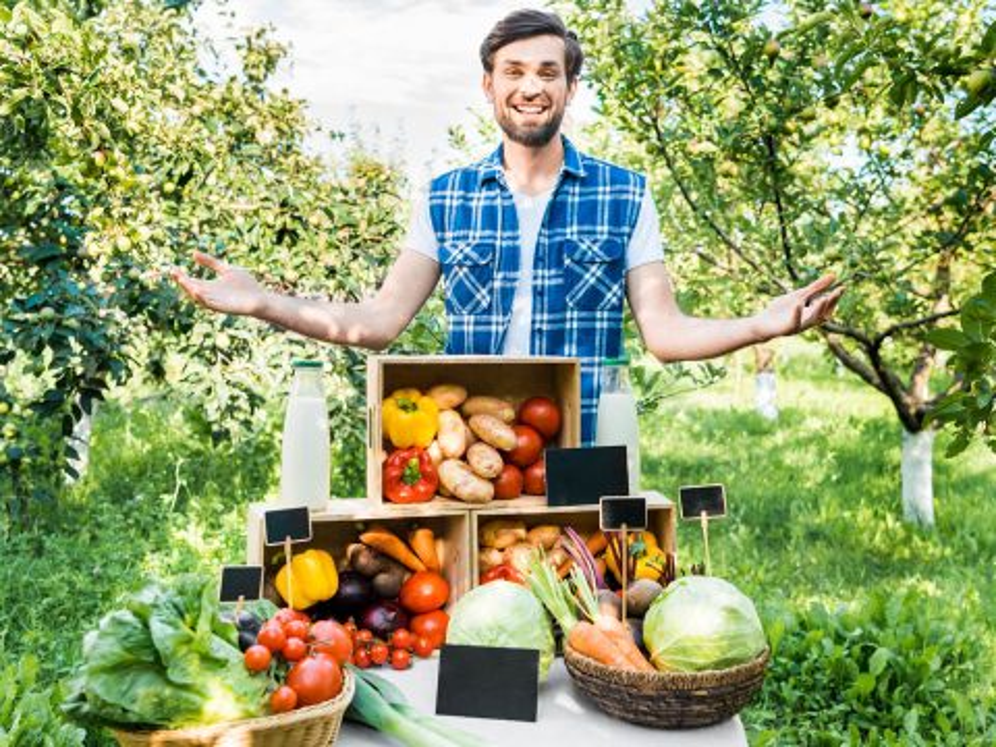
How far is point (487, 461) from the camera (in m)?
2.160
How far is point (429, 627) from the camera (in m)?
2.115
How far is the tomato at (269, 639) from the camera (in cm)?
162.2
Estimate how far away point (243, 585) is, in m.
1.745
